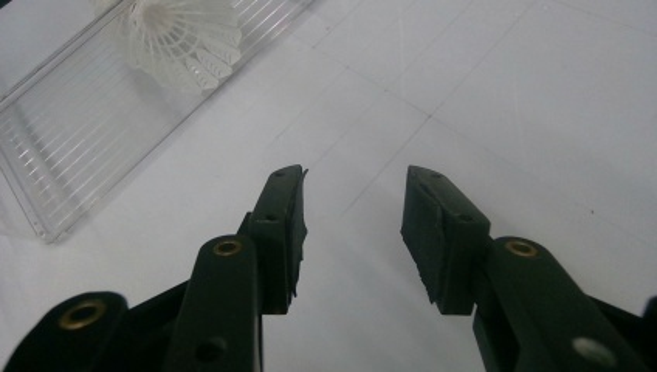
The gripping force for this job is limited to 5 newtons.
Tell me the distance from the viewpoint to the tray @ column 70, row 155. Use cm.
22.5 centimetres

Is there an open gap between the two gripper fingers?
Yes, there is an open gap between the two gripper fingers.

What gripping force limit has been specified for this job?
The specified gripping force limit is 5 newtons.

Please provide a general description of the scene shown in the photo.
Two dark gripper fingers extend into view from the bottom, above a pale surface marked with thin lines. In the upper left, a white shuttlecock rests at a clear, ribbed plastic tray.

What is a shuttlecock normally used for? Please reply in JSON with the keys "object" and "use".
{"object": "shuttlecock", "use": "being struck back and forth with rackets in badminton"}

